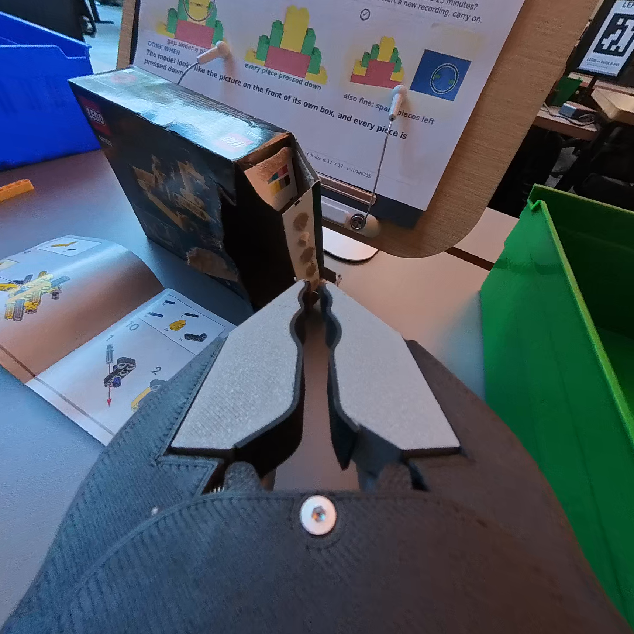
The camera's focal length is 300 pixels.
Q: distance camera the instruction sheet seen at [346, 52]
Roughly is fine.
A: 207 millimetres.
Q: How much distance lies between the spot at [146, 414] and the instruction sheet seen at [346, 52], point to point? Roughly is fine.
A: 258 millimetres.
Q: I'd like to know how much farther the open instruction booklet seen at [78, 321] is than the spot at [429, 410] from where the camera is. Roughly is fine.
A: 119 millimetres.
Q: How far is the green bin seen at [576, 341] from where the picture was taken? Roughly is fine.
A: 133 millimetres.
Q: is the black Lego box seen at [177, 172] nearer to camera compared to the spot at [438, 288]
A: Yep.
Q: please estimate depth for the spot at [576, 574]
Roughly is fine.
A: 48 millimetres.
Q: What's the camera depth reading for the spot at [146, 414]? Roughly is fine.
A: 72 millimetres.
